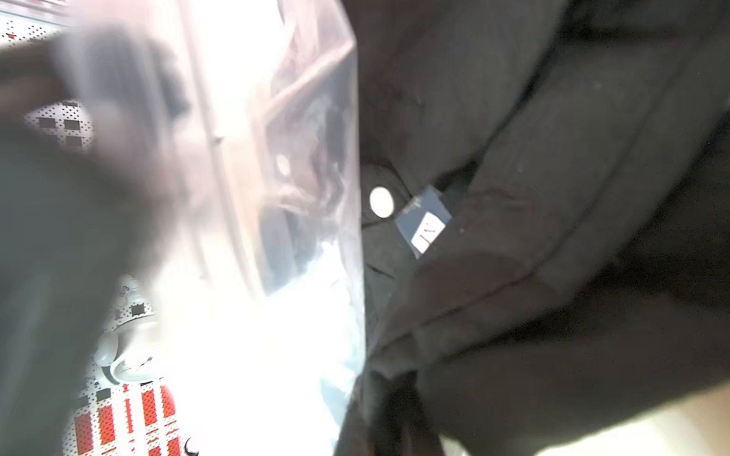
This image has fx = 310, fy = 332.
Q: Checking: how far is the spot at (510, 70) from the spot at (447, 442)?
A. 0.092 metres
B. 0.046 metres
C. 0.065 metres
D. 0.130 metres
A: A. 0.092 metres
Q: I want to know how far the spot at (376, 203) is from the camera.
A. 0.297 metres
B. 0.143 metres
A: B. 0.143 metres
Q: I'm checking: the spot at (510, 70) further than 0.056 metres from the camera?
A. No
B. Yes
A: B. Yes
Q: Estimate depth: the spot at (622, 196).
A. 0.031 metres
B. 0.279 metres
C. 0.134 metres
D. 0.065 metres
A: D. 0.065 metres
